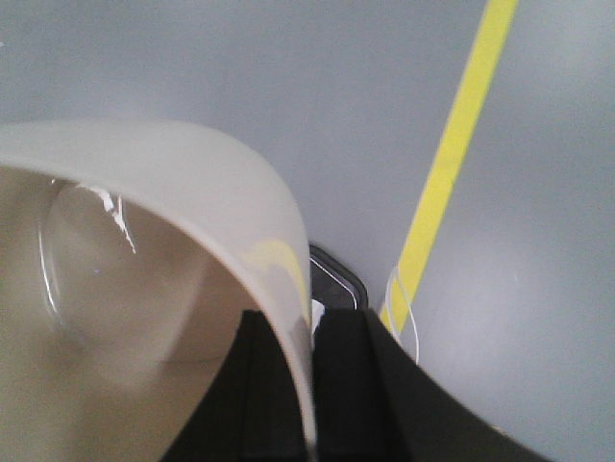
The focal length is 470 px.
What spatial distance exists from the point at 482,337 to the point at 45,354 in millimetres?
987

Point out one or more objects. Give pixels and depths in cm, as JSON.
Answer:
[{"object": "white bin", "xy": [163, 192], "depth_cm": 9.2}]

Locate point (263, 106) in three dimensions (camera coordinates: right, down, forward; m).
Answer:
(-0.097, -0.246, 1.073)

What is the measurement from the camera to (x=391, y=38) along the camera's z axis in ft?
3.442

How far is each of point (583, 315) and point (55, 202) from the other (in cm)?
108.8

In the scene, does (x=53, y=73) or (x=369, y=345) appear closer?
(x=369, y=345)

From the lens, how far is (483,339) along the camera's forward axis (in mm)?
1023

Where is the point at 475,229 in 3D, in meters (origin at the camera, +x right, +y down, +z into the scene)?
(0.374, 0.032, 1.060)

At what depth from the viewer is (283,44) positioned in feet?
3.515

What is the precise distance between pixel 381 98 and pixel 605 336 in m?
0.698

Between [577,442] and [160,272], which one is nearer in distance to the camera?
[160,272]

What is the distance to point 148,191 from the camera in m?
0.089

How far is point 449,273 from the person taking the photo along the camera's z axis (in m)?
1.047

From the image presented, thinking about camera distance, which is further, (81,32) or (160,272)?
(81,32)

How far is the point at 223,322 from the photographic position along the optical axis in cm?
19.1

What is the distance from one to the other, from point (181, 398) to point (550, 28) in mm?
1160

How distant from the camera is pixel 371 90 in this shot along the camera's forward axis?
3.462ft

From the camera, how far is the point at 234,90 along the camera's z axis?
1.078m
